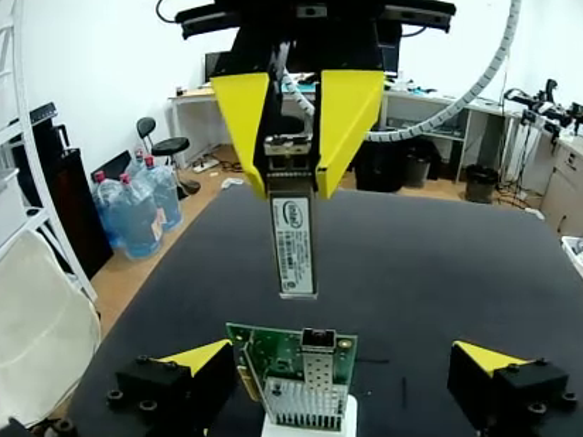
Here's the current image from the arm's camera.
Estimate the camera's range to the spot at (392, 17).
Approximately 5.4 in.
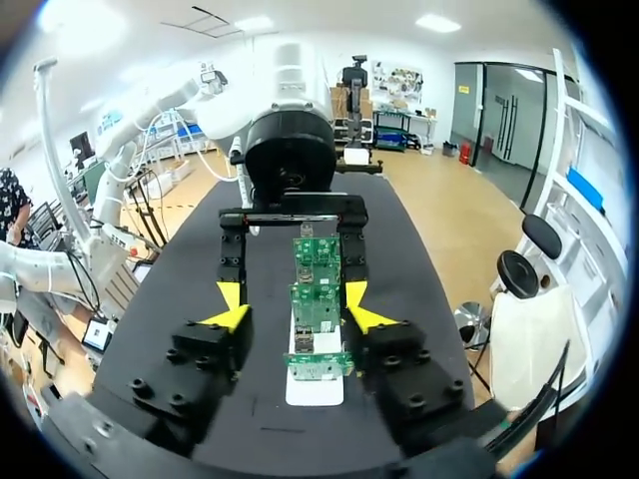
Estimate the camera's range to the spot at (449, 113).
Approximately 121.7 in.
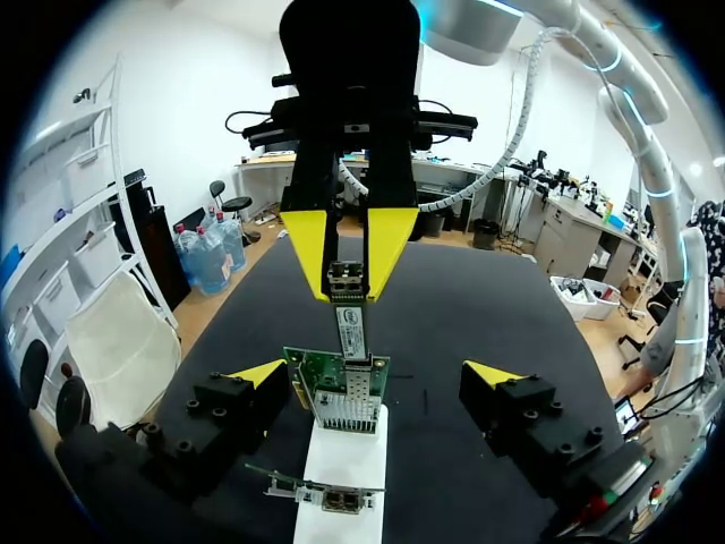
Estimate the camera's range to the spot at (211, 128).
Approximately 63.3 in.
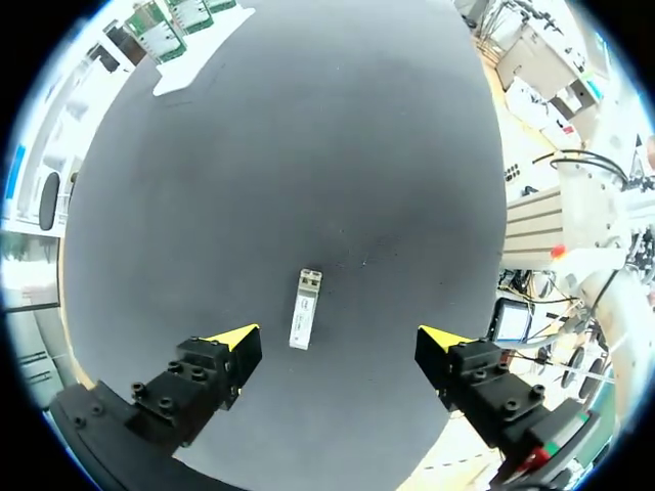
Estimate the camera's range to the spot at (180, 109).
Approximately 6.1 in.
